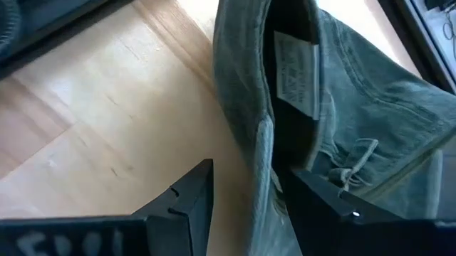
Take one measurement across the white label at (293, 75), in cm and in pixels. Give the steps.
Physical span ≈ 1.7 cm
Opposite edges: (277, 75), (318, 75)
Span in the image = 318 - 277 = 41 px
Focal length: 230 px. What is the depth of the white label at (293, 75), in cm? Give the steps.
Depth = focal length * physical span / span in the image = 230 * 1.7 / 41 = 9.5 cm
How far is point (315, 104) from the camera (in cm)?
9.1
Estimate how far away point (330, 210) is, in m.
0.07
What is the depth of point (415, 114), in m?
0.16
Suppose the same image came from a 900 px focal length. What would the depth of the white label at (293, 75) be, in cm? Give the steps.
Depth = focal length * physical span / span in the image = 900 * 1.7 / 41 = 37.3 cm
